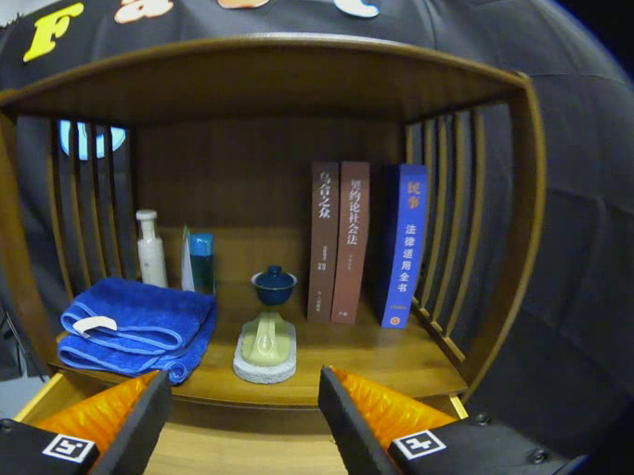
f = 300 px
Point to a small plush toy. Not in this picture.
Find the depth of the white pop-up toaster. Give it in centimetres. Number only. Can't see any white pop-up toaster.
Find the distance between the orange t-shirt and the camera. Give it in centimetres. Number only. No orange t-shirt visible.
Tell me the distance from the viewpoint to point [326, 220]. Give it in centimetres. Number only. 40.1
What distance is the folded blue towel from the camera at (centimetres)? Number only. 28.0
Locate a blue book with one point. [405, 247]
